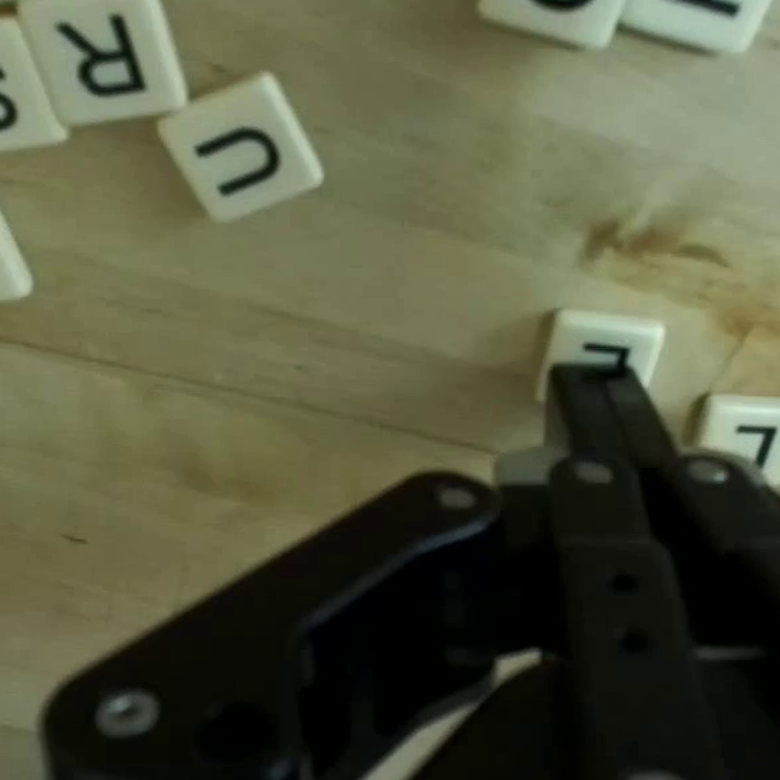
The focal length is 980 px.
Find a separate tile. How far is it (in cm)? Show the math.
Position in the image: (606, 334)
Edge pixels: (544, 354), (658, 365)
Span in the image = sqrt((658 - 544)^2 + (365 - 354)^2) = 115 px
True span: about 2.0 cm
Distance = focal length * true span / span in the image = 980 * 2.0 / 115 = 17.0 cm
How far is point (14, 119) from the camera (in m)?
0.141
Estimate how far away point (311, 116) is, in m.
0.145
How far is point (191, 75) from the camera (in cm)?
14.2
